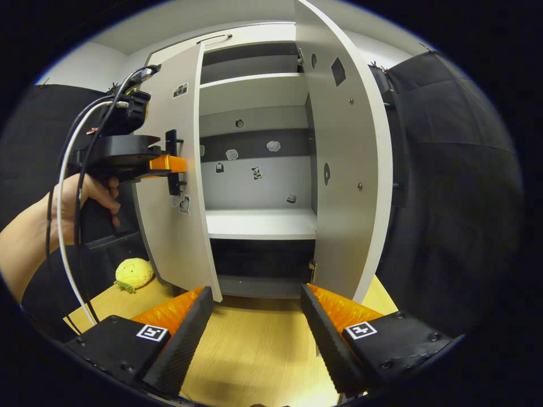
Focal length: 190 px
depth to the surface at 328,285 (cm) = 26.5
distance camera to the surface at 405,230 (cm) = 79.7
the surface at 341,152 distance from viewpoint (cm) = 21.2
